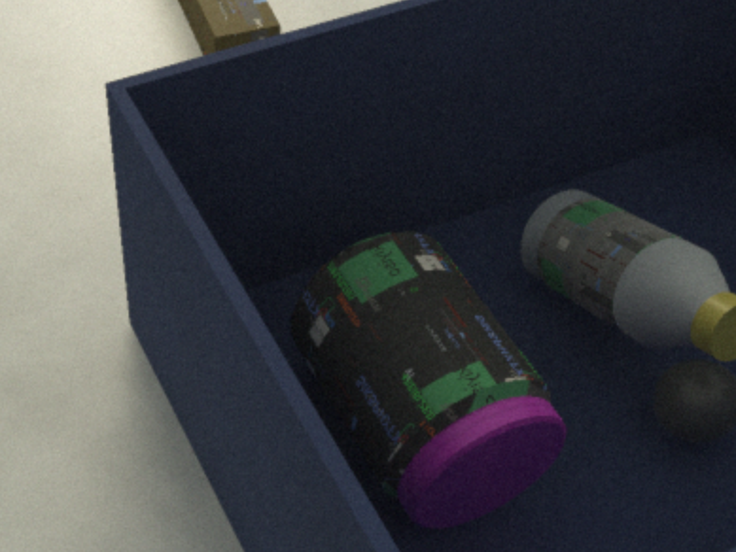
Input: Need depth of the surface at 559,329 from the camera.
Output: around 64.4 cm
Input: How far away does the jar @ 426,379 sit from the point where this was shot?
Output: around 50.7 cm
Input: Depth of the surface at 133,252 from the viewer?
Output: around 55.1 cm
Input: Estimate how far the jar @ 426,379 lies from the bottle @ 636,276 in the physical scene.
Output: around 12.9 cm
